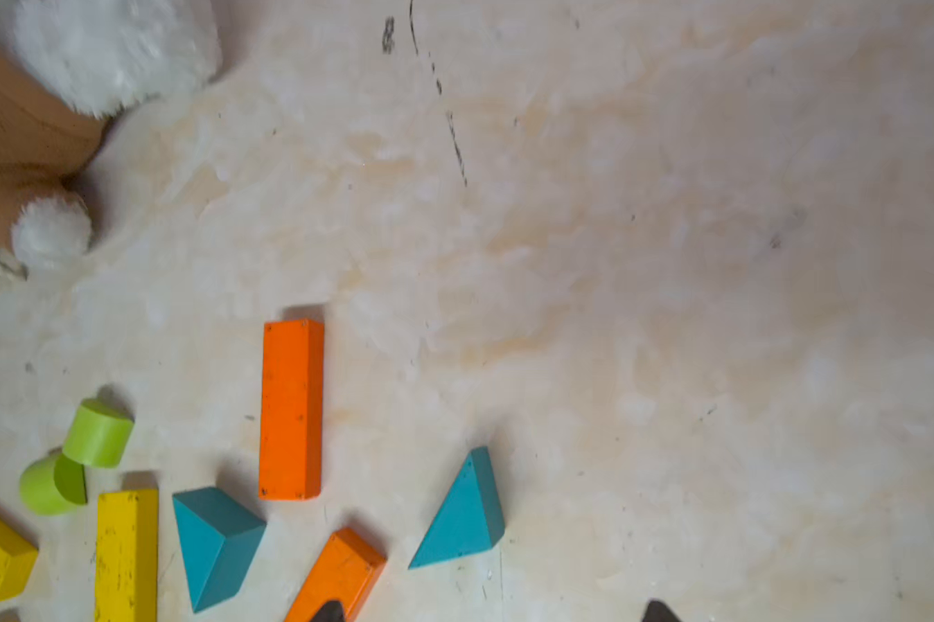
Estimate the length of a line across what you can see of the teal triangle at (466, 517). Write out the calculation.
Physical span ≈ 3.1 cm
Endpoints: (442, 504), (501, 536)
Apparent span = √((501 - 442)² + (536 - 504)²) = 67 px
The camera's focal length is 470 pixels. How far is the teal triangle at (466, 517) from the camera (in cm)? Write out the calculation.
Distance from the camera = focal length · physical span / apparent span = 470 · 3.1 / 67 = 21.7 cm
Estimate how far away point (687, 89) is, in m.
0.23
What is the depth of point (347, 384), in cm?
25.8
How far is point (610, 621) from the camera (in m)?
0.21
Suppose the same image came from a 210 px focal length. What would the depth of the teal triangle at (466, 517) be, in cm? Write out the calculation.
Distance from the camera = focal length · physical span / apparent span = 210 · 3.1 / 67 = 9.7 cm
